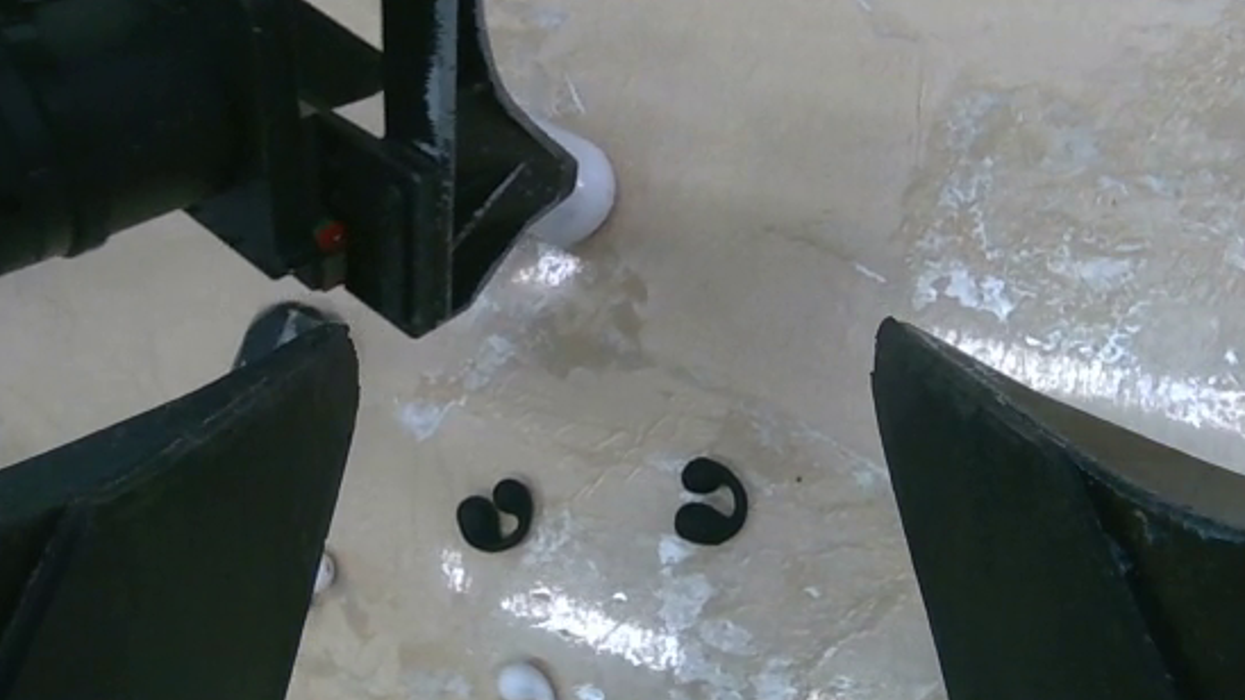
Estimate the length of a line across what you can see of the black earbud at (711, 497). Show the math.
Actual size ≈ 2.6 cm
Endpoints: (711, 460), (711, 544)
Size in the image = 544 - 460 = 84 px
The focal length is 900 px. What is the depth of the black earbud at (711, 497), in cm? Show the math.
Depth = focal length * actual size / size in the image = 900 * 2.6 / 84 = 27.9 cm
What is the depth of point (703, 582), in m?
0.29
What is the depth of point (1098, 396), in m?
0.26
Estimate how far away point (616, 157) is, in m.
0.34
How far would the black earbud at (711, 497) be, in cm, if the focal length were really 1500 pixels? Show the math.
Depth = focal length * actual size / size in the image = 1500 * 2.6 / 84 = 46.4 cm
